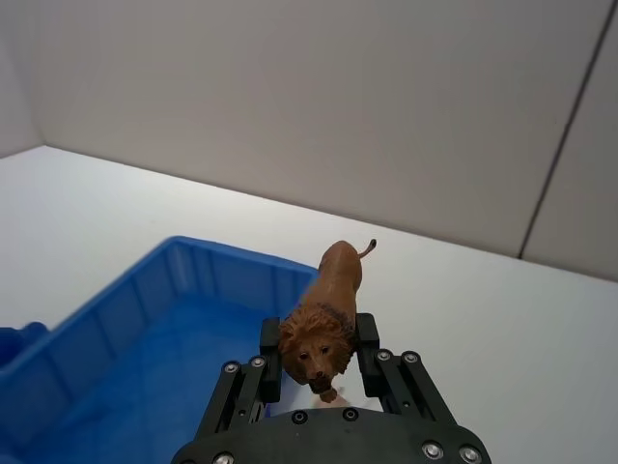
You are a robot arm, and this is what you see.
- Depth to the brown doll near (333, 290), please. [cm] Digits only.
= 16.5
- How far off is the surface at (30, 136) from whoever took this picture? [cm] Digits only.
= 79.5
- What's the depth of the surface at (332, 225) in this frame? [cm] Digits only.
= 56.3
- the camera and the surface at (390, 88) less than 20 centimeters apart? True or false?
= False.
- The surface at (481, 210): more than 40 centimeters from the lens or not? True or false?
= True.
